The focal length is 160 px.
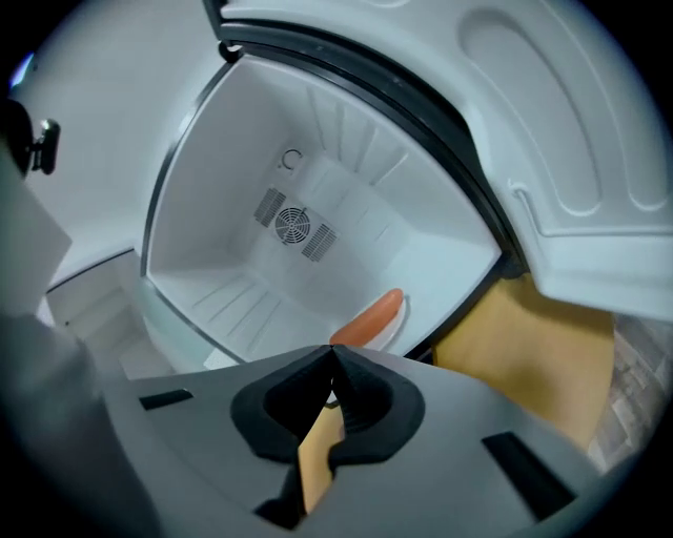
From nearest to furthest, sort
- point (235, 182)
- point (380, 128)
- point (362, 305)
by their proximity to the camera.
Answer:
point (380, 128) < point (235, 182) < point (362, 305)

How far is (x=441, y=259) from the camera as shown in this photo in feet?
0.77

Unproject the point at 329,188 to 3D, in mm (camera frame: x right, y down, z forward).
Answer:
(-12, -172, 324)

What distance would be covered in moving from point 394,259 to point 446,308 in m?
0.20

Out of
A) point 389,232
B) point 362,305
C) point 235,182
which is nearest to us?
point 235,182

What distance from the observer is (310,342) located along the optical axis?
336mm

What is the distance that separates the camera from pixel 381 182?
10.02 inches

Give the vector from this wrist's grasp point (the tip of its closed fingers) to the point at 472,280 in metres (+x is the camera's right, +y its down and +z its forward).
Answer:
(0.182, -0.037, 0.058)

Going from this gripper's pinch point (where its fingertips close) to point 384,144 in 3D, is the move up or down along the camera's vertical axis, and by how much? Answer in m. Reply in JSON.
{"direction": "up", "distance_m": 0.190}

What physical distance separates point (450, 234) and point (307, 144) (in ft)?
1.08

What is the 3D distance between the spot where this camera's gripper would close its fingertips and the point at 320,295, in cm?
29.7

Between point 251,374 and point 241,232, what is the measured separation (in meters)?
0.38

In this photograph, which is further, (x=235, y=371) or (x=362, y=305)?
(x=362, y=305)

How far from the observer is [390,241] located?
1.171ft

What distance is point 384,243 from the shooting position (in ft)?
1.18

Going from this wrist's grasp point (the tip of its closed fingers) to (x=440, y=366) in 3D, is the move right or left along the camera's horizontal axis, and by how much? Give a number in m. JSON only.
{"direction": "right", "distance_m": 0.154}

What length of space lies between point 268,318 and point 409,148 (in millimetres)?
362

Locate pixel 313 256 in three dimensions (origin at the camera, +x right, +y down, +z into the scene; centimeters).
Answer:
(-5.1, -2.5, 37.4)

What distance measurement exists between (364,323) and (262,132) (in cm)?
37.7

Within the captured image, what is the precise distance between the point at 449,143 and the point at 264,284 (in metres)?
0.42

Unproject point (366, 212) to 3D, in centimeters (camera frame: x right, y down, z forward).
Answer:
(7.0, -12.2, 33.9)

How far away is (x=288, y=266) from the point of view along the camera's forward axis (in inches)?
15.02

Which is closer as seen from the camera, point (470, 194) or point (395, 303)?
point (470, 194)

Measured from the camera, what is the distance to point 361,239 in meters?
0.36

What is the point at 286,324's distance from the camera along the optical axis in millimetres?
334

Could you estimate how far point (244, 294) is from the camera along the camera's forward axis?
1.032 feet
